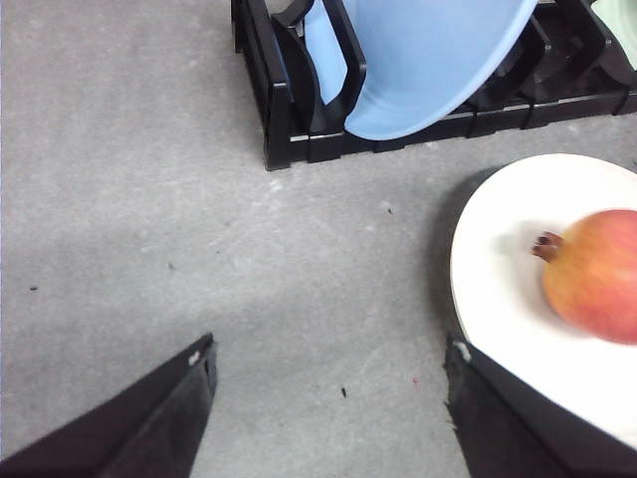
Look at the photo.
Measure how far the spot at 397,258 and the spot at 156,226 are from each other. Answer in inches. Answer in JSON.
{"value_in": 6.2}
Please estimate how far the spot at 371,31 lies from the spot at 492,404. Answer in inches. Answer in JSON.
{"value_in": 11.2}
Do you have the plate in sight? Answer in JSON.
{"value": true}
